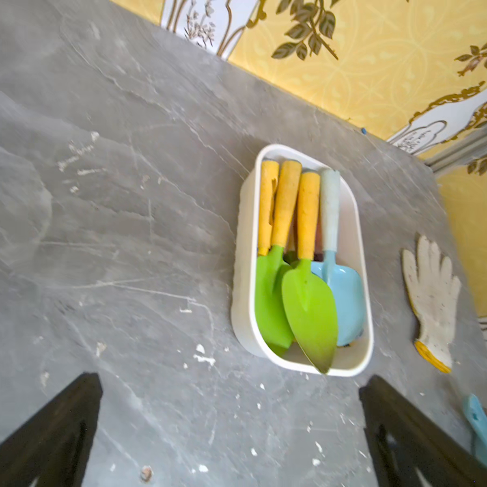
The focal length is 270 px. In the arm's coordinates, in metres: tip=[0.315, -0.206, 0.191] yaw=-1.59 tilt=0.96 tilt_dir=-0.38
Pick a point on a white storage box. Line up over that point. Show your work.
White storage box: pixel (351, 359)
Going straight down, the gripper lands at: (133, 373)
Gap right in the image ~ 0.219 m
Gap up in the image ~ 0.009 m
Image right, in the arm's axes = (cos(yaw), sin(yaw)) = (cos(-1.59), sin(-1.59)) = (-0.019, -1.000)
Image up, in the arm's axes = (-sin(yaw), cos(yaw)) = (1.000, -0.019)
Move = gap right * image right + gap up * image up = 0.219 * (-0.019, -1.000) + 0.009 * (1.000, -0.019) = (0.005, -0.219) m
Goal = tip + move = (0.315, -0.206) + (0.005, -0.219) = (0.320, -0.425) m
Length of the move = sqrt(0.005**2 + (-0.219)**2) = 0.219 m
Lined up already (within 0.02 m)? 0.219 >= 0.02, so no
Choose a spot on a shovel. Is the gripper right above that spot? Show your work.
Shovel: pixel (343, 279)
Going straight down, the gripper lands at: (133, 373)
Gap right in the image ~ 0.226 m
Gap up in the image ~ 0.093 m
Image right, in the arm's axes = (cos(yaw), sin(yaw)) = (cos(-1.59), sin(-1.59)) = (-0.019, -1.000)
Image up, in the arm's axes = (-sin(yaw), cos(yaw)) = (1.000, -0.019)
Move = gap right * image right + gap up * image up = 0.226 * (-0.019, -1.000) + 0.093 * (1.000, -0.019) = (0.089, -0.228) m
Goal = tip + move = (0.315, -0.206) + (0.089, -0.228) = (0.404, -0.434) m
Length of the move = sqrt(0.089**2 + (-0.228)**2) = 0.245 m
Lined up (within 0.02 m)? 0.245 >= 0.02, so no
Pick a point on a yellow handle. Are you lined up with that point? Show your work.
Yellow handle: pixel (270, 168)
Going straight down, the gripper lands at: (133, 373)
Gap right in the image ~ 0.122 m
Gap up in the image ~ 0.206 m
Image right, in the arm's axes = (cos(yaw), sin(yaw)) = (cos(-1.59), sin(-1.59)) = (-0.019, -1.000)
Image up, in the arm's axes = (-sin(yaw), cos(yaw)) = (1.000, -0.019)
Move = gap right * image right + gap up * image up = 0.122 * (-0.019, -1.000) + 0.206 * (1.000, -0.019) = (0.204, -0.126) m
Goal = tip + move = (0.315, -0.206) + (0.204, -0.126) = (0.519, -0.332) m
Length of the move = sqrt(0.204**2 + (-0.126)**2) = 0.240 m
Lined up (within 0.02 m)? 0.240 >= 0.02, so no
